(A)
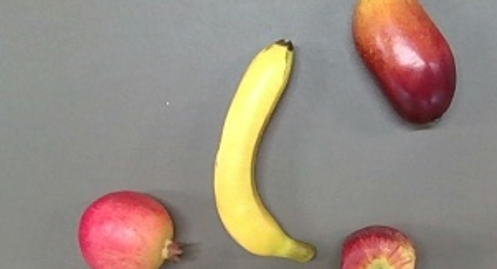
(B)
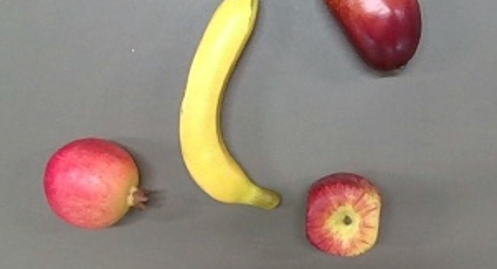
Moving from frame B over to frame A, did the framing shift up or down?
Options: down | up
up

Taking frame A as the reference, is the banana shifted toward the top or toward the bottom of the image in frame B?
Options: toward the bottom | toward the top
toward the top

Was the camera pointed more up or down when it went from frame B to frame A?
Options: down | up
up

